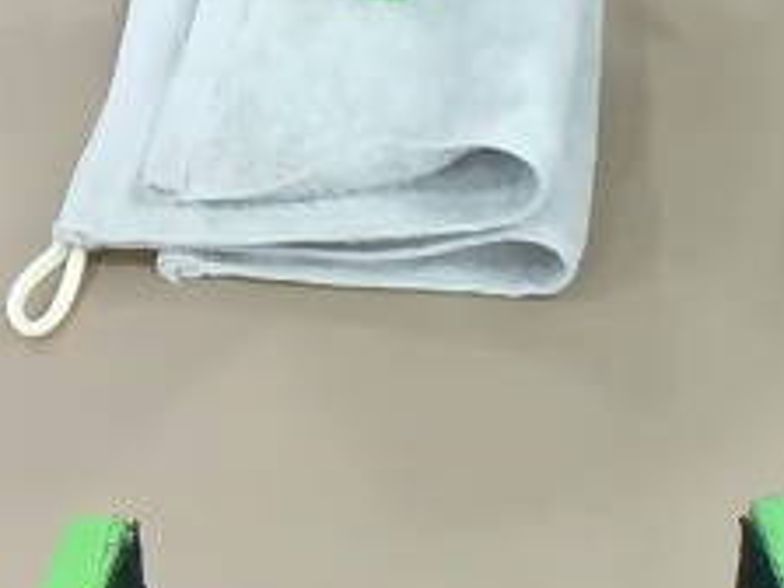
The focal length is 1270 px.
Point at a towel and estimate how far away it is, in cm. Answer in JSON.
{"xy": [299, 127], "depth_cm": 46.1}
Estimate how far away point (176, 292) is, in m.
0.424
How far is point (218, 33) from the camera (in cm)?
48.9
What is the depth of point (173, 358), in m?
0.408
